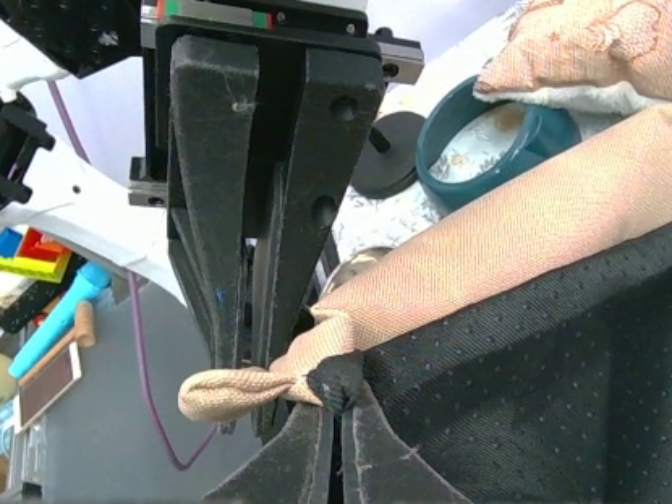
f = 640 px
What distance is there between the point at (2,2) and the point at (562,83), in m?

Roughly 0.437 meters

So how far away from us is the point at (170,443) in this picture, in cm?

Roughly 74.2 centimeters

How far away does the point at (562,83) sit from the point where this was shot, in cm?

Roughly 55.5 centimeters

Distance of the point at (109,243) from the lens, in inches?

Roughly 20.4 inches

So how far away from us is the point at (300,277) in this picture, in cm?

Roughly 20.0 centimeters

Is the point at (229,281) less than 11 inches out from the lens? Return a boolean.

True

